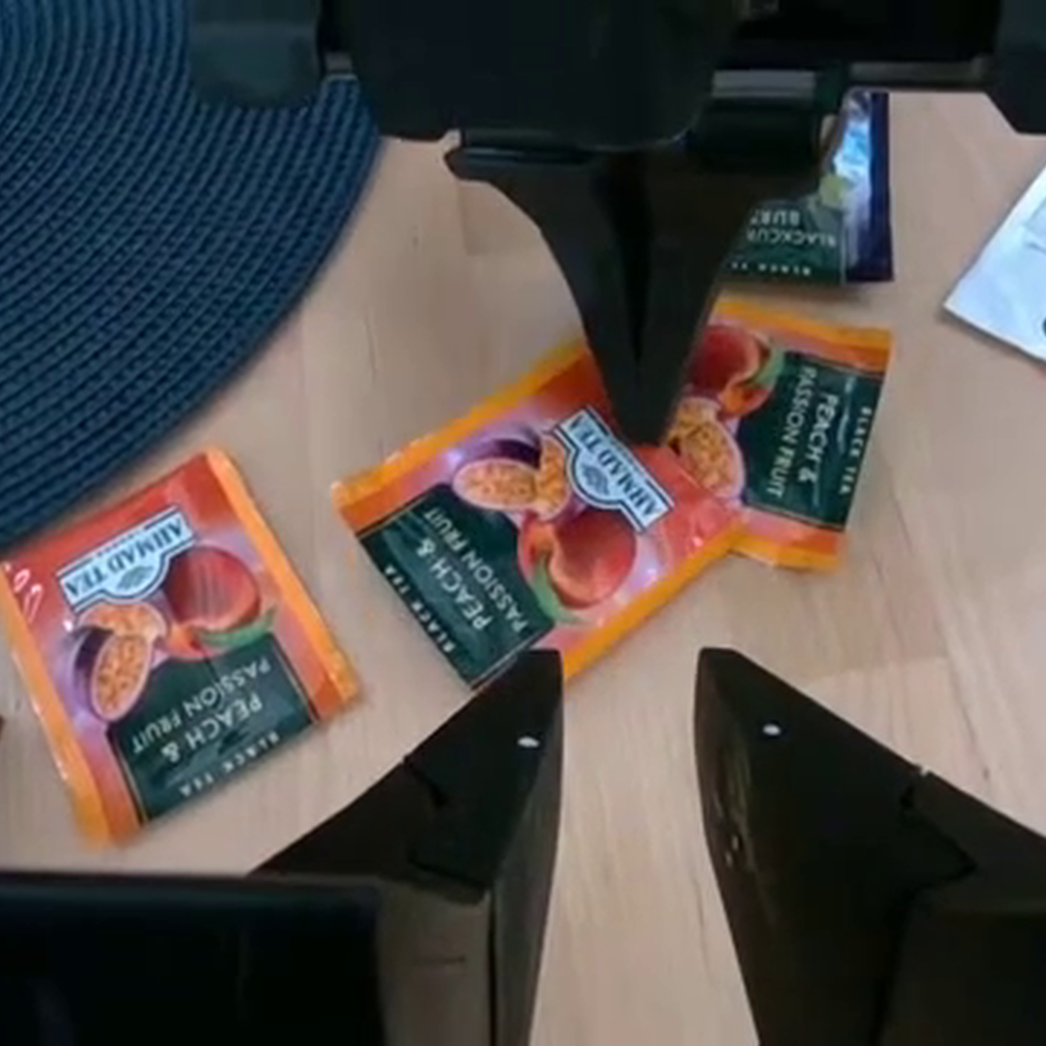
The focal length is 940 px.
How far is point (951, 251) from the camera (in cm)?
25.1
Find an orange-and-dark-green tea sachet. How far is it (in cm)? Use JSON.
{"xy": [184, 666], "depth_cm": 21.2}
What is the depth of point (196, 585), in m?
0.220
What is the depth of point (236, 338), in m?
0.248
